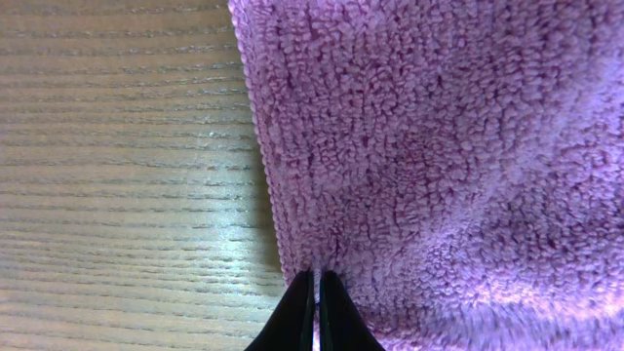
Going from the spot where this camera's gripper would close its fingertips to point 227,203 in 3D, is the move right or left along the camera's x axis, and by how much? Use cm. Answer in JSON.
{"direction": "left", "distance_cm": 2.4}

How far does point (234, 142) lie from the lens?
0.275ft

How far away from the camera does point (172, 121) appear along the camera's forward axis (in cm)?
8.3

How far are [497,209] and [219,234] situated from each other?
0.252 ft

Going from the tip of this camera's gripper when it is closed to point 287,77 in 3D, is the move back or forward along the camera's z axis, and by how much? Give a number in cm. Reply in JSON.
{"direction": "back", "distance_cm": 2.0}

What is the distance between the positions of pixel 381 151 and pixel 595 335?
3.20 inches

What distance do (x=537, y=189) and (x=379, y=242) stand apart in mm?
42

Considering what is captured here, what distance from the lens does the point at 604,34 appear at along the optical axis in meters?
0.067

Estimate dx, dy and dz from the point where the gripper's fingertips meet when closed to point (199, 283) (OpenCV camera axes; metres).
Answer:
(-0.036, 0.000, 0.005)

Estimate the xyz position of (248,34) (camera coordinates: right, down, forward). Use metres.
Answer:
(-0.016, -0.033, 0.074)

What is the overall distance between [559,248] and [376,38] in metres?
0.071

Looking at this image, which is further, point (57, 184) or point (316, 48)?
point (57, 184)

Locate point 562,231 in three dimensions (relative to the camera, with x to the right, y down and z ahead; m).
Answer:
(0.064, 0.014, 0.081)

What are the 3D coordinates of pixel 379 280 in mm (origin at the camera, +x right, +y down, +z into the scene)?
(19, 30, 90)

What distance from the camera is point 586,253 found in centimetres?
8.1

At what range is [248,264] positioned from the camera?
96 millimetres

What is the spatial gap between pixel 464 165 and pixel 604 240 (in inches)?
1.63

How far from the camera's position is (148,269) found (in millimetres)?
101

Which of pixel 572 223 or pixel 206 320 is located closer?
pixel 572 223

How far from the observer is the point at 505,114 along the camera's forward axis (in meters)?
0.073

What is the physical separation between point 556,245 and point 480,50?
0.054 meters

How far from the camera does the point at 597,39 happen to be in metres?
0.067

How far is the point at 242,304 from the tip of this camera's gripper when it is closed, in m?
0.024

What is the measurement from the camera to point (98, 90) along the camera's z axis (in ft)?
0.272
